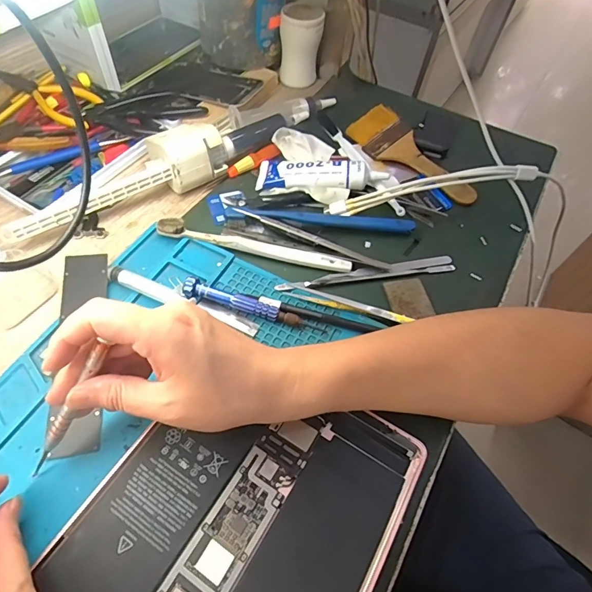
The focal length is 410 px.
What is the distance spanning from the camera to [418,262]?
1.275ft

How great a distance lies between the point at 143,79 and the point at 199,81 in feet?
0.245

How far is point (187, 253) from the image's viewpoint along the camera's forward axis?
1.239 ft

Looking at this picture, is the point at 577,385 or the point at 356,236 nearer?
the point at 577,385

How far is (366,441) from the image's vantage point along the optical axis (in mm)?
289

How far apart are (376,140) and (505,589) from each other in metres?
0.515

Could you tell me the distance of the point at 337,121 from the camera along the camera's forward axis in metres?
0.524

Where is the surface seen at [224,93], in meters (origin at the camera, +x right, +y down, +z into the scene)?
(-0.089, -0.251, 0.501)

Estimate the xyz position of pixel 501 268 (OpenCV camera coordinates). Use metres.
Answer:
(0.194, -0.026, 0.391)

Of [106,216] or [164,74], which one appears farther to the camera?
[164,74]

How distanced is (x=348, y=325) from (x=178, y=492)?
179 millimetres

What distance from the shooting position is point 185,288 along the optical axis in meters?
0.338

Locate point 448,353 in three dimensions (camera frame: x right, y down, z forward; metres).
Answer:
(0.099, 0.038, 0.267)

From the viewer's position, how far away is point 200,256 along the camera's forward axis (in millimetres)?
376

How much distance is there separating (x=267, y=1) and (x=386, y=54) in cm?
87.2

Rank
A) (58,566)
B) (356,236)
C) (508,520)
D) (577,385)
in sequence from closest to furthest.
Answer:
(58,566) → (577,385) → (356,236) → (508,520)

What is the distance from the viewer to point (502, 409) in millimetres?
277

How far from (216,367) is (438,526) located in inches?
16.13

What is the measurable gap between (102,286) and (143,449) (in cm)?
14.4

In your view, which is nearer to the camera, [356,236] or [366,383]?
[366,383]

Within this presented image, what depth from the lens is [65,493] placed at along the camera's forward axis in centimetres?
26.0

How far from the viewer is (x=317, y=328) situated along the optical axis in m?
0.341

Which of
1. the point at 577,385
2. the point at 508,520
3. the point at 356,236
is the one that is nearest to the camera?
the point at 577,385
